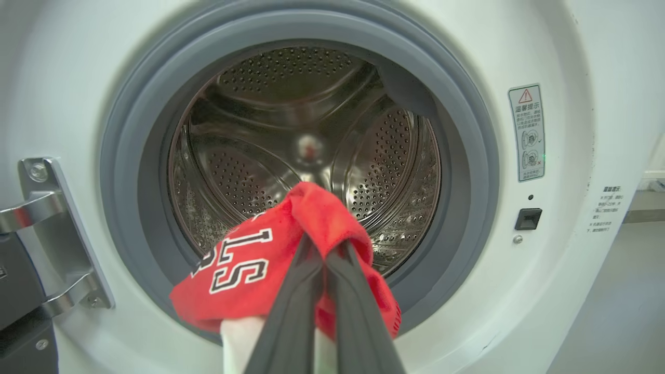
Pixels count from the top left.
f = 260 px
Input: Camera-to-point (530, 328) range? Report lengths in inches.
Output: Roughly 9.9 in from the viewpoint.
Input: How far are point (471, 319) and point (295, 112) from each other? Report lengths in inches.
Output: About 15.8 in.
Input: how far away is point (441, 249) from the camera in this shot
Report lengths in inches.
Output: The depth is 9.7 in.
Input: How far is point (472, 289) located from point (441, 249)? Report lengths in inches.
Output: Straight line: 2.0 in.
Input: How far off is point (603, 258) from whoever took this picture? Report lengths in inches.
Output: About 9.0 in from the camera.
